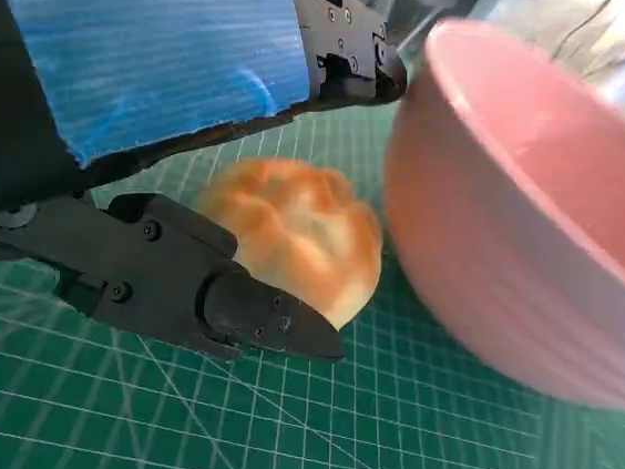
From the lens, the bowl at pixel [521, 238] is about 116 mm away.
The z-distance from the camera to the point at [318, 339] is 114 mm.
A string stretched from the bowl at pixel [521, 238] to the bun at pixel [298, 234] would measure 66 mm.
The range from the camera to the point at [69, 355] is 131 mm.
Comparing the point at [157, 264] and the point at [376, 258], the more distant object is the point at [376, 258].
The point at [321, 385] has a depth from the camera of 162 mm.
The depth at the point at [144, 395] is 133 mm.
